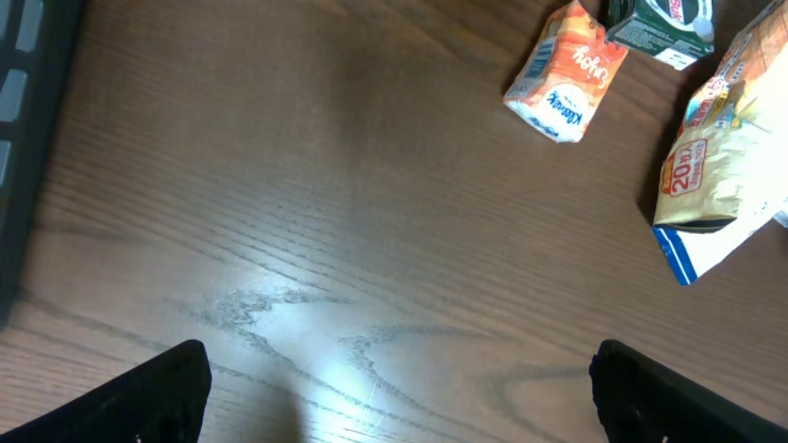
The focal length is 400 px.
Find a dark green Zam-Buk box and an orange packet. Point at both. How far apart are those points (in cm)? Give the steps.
Dark green Zam-Buk box: at (663, 28), depth ≈ 23.8 cm
Orange packet: at (554, 96), depth ≈ 24.5 cm
Gap in the image plane ≈ 7.4 cm
Depth gap = 24.5 - 23.8 = 0.7 cm
Straight-line distance = √(gap in the image plane² + depth gap²) = √(7.4² + 0.7²) = 7.4 cm
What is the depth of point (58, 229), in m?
0.256
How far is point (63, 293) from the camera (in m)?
0.263
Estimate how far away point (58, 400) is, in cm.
27.4
